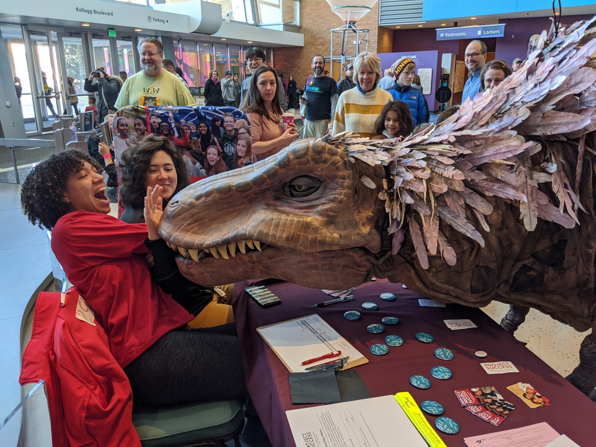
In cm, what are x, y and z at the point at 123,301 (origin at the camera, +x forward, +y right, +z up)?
(168, -69, -31)

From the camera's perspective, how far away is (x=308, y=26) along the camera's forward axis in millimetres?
19156

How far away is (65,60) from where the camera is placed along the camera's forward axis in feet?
35.0

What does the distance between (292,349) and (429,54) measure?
8368 millimetres

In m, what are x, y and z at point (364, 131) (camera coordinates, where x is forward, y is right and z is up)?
(3.79, 0.59, 0.82)

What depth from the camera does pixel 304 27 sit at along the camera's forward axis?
63.1 ft

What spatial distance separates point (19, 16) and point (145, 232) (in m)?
9.72

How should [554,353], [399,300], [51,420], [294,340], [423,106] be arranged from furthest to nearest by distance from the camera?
[423,106] → [554,353] → [399,300] → [294,340] → [51,420]

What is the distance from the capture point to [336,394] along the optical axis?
1297 millimetres

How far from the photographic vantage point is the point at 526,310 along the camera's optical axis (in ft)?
7.01

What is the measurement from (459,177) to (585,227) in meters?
0.46

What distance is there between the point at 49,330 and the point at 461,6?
13707 millimetres

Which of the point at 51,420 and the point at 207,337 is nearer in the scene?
the point at 51,420

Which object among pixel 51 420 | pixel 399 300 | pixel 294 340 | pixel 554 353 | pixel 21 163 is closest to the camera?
pixel 51 420

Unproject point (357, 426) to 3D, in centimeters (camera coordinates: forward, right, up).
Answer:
(118, 16, -56)

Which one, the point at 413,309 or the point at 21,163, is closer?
the point at 413,309

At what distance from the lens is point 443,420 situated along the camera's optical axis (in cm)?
119

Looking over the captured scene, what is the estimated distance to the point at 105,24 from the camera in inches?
413

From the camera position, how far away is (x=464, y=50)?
12.9 metres

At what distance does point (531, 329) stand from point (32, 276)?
3897 mm

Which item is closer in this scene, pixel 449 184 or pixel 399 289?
pixel 449 184

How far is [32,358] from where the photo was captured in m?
1.33

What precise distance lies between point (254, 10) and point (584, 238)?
18.1 metres
